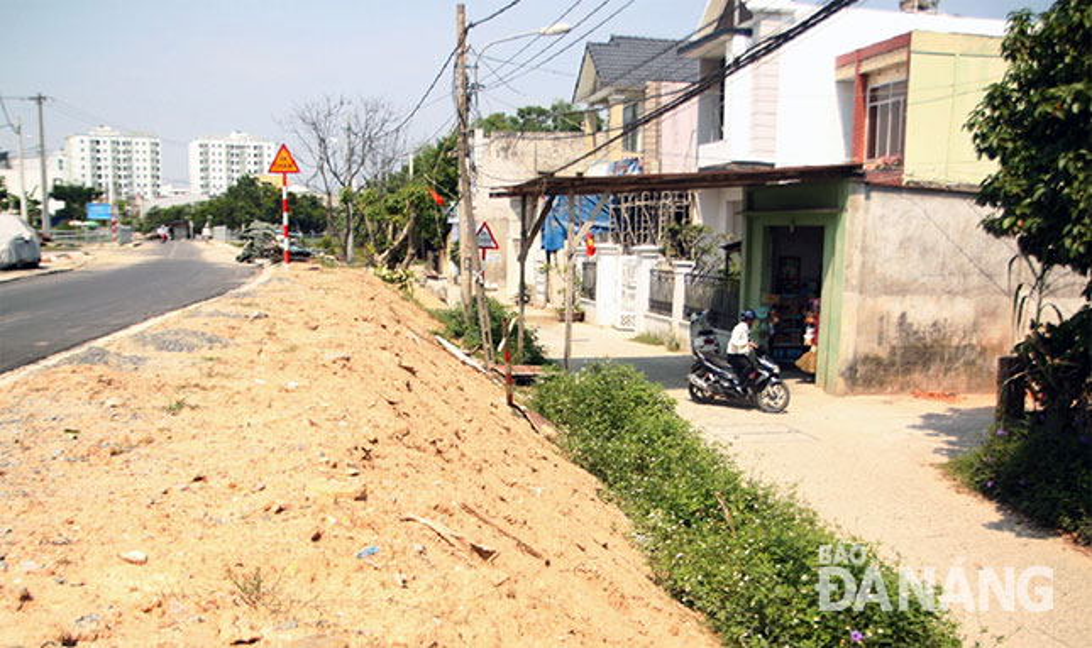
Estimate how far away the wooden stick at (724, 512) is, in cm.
640.6
